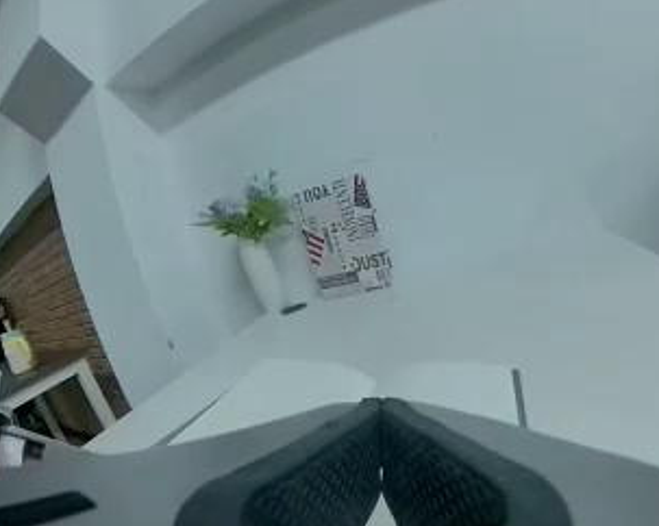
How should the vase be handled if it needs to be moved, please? Please grip its white body gently and keep it upright, taking care not to crush the flowers.
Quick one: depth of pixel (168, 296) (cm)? Approx. 87.8 centimeters.
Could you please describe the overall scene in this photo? The view shows a mostly white indoor space, with a white vase of green and bluish flowers beside a panel printed with words and red and black designs. The dark tips of a gripper are at the bottom, in front of a white surface. On the left, there is a brick-patterned area and part of a table or counter with a few items on it.
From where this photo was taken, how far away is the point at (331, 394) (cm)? Approx. 35.1 centimeters.
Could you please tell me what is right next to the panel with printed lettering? A white vase holding flowers and greenery is next to it, on its left.
